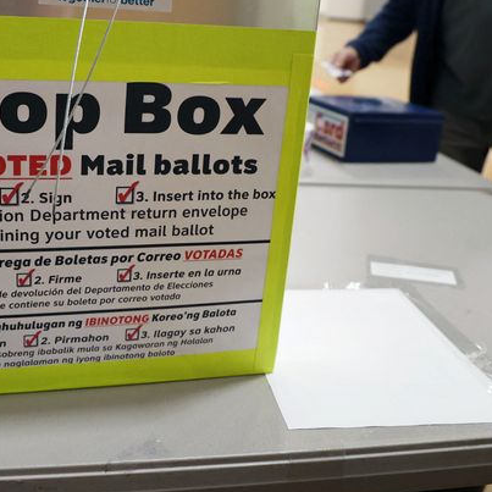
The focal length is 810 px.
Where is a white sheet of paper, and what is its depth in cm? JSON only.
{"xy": [375, 366], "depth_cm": 76.3}
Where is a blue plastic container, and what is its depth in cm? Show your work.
Pixel: (375, 130)
Edges: (310, 120), (441, 137)
Size in pixels = sqrt((441 - 310)^2 + (137 - 120)^2) = 132 px
True size ≈ 22.6 cm
Depth = focal length * true size / size in pixels = 810 * 22.6 / 132 = 138.7 cm
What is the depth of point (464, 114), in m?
1.761
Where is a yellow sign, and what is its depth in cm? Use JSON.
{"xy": [65, 202], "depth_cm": 66.2}
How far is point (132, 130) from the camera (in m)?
0.659
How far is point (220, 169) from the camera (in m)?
0.679
